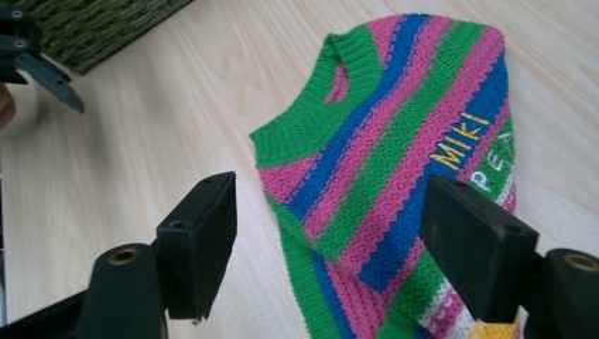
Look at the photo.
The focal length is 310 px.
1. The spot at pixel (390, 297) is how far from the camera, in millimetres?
139 mm.
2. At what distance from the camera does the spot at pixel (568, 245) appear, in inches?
5.8 in.
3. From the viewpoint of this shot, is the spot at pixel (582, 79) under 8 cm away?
No.
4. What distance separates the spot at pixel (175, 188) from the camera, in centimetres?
22.8 cm.
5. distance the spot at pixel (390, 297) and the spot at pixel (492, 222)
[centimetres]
8.4 cm.
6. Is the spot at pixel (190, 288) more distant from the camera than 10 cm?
No.
